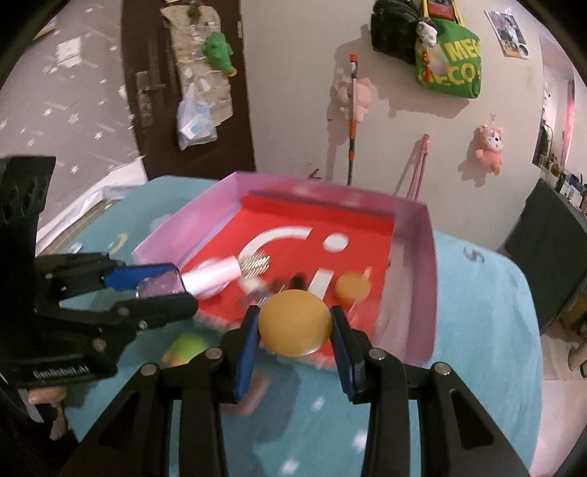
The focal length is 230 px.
* **the orange disc at (352, 288) to pixel (184, 315) depth separation:** 4.3 inches
* **the box at (418, 294) z-depth:** 8.4 inches
* **d(the orange disc at (352, 288), the box at (418, 294)):** 3.0 inches
